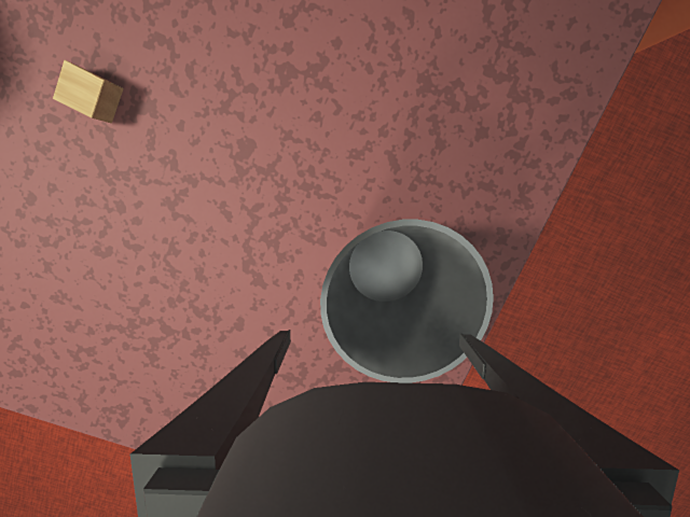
Input: Point (24, 13) — depth? Reply in plain English.
Output: It's about 20.9 cm away.
Input: Report the depth value at point (557, 121). Reply in plain English.
Output: Roughly 22.4 cm.
Input: From the camera, how far is point (660, 394)? Reply in plain English.
Output: Around 98.0 cm.
Input: Note to self: check how much farther point (593, 325) is from the camera than the cup near (405, 301). Reply in plain English.
Output: My estimate is 69.3 cm.
Input: Tell me the distance from the viewpoint to the block near (87, 93). Reply in plain English.
Output: Depth: 20.2 cm.
Input: point (223, 119) or point (591, 165) nearer to camera
Reply in plain English.
Output: Point (223, 119) is closer to the camera.
Input: distance from camera to point (265, 312)? Reply in plain English.
Output: Approximately 25.2 cm.
